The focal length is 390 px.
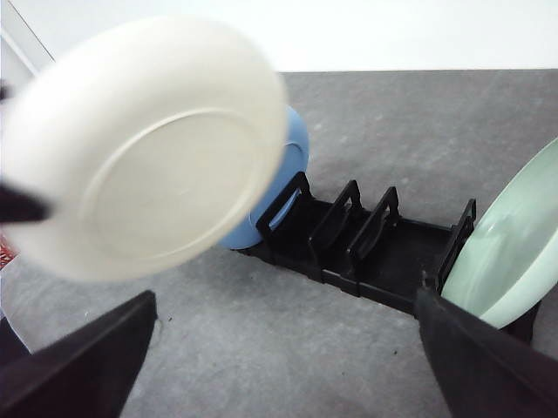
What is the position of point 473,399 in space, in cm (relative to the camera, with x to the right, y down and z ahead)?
(4.4, 4.5, 9.3)

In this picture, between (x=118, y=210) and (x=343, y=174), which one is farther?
(x=343, y=174)

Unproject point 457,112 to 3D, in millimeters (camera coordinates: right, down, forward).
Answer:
(272, -152, 631)

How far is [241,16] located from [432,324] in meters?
0.989

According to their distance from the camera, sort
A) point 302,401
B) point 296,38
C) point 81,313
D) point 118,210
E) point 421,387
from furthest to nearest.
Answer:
point 296,38, point 81,313, point 302,401, point 421,387, point 118,210

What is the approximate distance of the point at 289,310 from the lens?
0.475 metres

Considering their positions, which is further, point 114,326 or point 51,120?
point 51,120

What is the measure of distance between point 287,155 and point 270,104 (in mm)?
188

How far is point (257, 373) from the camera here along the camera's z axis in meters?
0.429

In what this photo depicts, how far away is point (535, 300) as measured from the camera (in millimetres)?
260

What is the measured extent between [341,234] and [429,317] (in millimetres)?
396

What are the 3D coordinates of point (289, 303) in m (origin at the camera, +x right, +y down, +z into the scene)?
(0.004, 0.117, 0.481)

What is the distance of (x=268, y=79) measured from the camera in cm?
29.3

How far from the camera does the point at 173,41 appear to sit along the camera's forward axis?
0.775ft

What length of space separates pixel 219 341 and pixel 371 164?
1.135 feet

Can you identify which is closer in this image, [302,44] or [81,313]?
[81,313]

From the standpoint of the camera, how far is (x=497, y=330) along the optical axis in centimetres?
9.4

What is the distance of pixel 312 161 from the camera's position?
68.0 centimetres

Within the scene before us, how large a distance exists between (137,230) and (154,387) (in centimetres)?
26.2

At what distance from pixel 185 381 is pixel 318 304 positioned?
0.577 feet

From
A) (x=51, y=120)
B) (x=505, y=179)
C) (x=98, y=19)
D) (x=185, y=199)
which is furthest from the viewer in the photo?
(x=98, y=19)

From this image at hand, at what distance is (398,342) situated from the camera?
1.315 ft

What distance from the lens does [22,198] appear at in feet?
0.729
